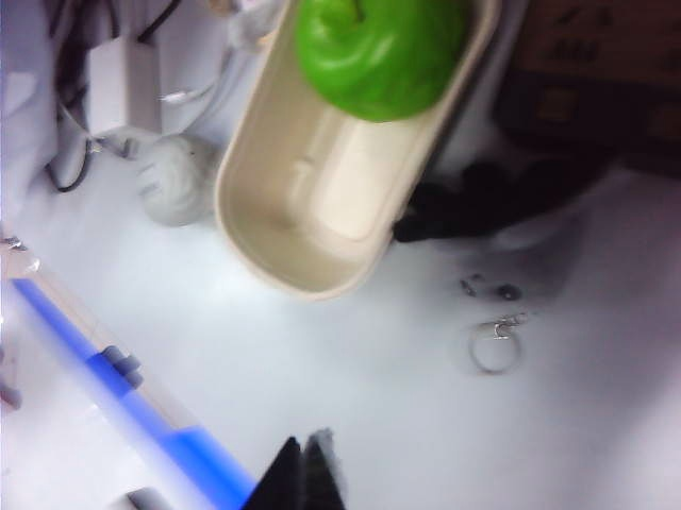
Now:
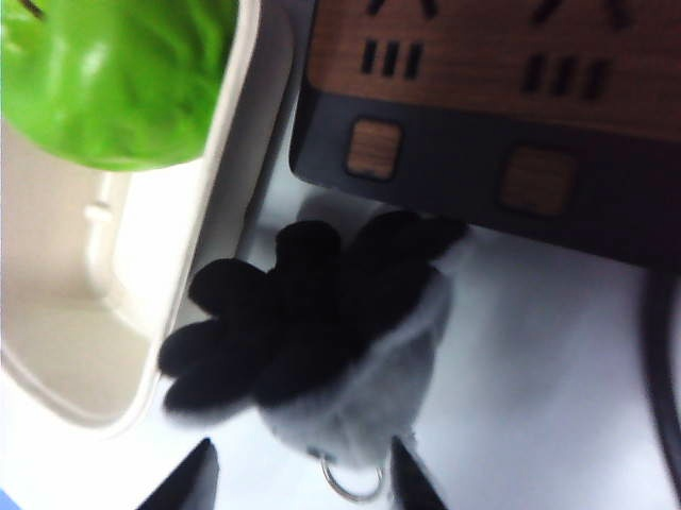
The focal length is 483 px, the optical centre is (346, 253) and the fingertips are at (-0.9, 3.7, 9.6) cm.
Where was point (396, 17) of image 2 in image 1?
[580, 26]
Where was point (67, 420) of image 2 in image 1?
[294, 287]
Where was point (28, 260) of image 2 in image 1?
[251, 190]
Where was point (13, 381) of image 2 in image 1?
[252, 264]
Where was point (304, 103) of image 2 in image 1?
[509, 79]
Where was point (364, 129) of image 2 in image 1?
[550, 93]
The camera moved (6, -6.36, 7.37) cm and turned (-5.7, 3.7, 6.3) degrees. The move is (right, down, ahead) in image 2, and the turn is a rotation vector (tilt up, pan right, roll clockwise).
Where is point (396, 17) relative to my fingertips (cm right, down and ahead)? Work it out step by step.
Same point in image 1: (580, 26)
Lens distortion: small
With the camera's turn undone = (580, 26) rotated by (5.7, -3.7, -6.3) degrees = (525, -52)
Shift in x = 525 − 396 = 129 px
Pixels from centre = 525 − 346 = 179 px
Depth = (focal length × move right − pixels from centre × move ahead) ÷ shift = (483 × 6 − 179 × 7.37) ÷ 129 = (2898 − 1319.23) ÷ 129 = 1578.77 ÷ 129 = 12.2 cm
Right of the camera = (x − centre x) × depth ÷ focal length = (396 − 346) × 12.2 ÷ 483 = 1.3 cm
Down from the camera = (y − centre y) × depth ÷ focal length = (17 − 253) × 12.2 ÷ 483 = -6.0 cm
Offset = (right, down, depth) − fingertips = (1.3, -6.0, 12.2) − (-0.9, 3.7, 9.6) = (2.2, -9.7, 2.6) cm
Between the fingers? no
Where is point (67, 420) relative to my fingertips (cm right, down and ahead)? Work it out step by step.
Same point in image 1: (294, 287)
Lens distortion: small
With the camera's turn undone = (294, 287) rotated by (5.7, -3.7, -6.3) degrees = (264, 246)
Shift in x = 264 − 67 = 197 px
Pixels from centre = 264 − 346 = -82 px
Depth = (focal length × move right − pixels from centre × move ahead) ÷ shift = (483 × 6 − (-82) × 7.37) ÷ 197 = (2898 − (-604.34)) ÷ 197 = 3502.34 ÷ 197 = 17.8 cm
Right of the camera = (x − centre x) × depth ÷ focal length = (67 − 346) × 17.8 ÷ 483 = -10.3 cm
Down from the camera = (y − centre y) × depth ÷ focal length = (420 − 253) × 17.8 ÷ 483 = 6.2 cm
Offset = (right, down, depth) − fingertips = (-10.3, 6.2, 17.8) − (-0.9, 3.7, 9.6) = (-9.4, 2.5, 8.2) cm
Between the fingers? no
